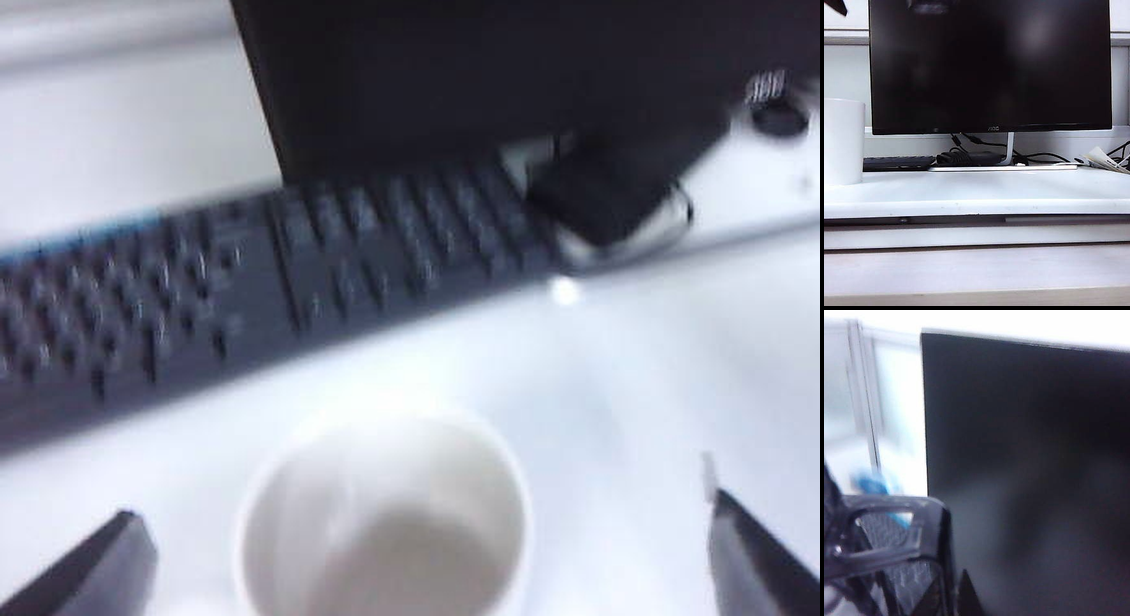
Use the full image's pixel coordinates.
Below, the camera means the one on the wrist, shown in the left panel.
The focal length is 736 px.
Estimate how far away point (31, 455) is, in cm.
35.7
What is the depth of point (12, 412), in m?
0.345
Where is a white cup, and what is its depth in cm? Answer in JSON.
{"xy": [382, 529], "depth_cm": 28.2}
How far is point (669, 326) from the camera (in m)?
0.411
